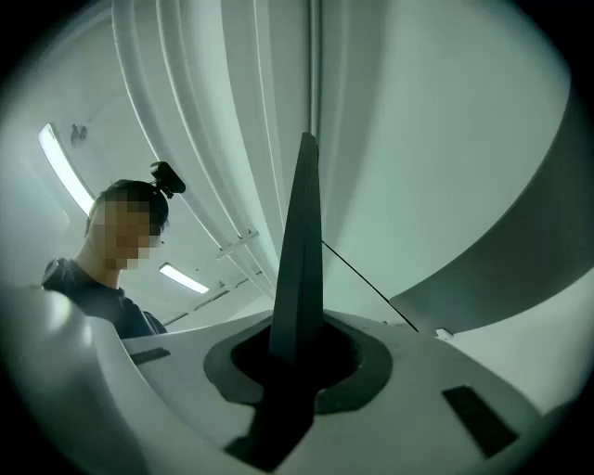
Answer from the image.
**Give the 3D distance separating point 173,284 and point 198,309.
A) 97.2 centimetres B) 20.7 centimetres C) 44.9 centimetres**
A) 97.2 centimetres

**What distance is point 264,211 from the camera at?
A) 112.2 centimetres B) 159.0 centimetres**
A) 112.2 centimetres

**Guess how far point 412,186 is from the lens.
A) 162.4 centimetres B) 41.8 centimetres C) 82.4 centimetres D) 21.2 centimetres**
B) 41.8 centimetres

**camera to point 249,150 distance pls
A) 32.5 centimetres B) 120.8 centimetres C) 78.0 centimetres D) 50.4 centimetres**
C) 78.0 centimetres

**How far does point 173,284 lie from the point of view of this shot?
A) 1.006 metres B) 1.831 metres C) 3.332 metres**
B) 1.831 metres

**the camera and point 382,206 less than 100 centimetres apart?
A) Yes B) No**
A) Yes

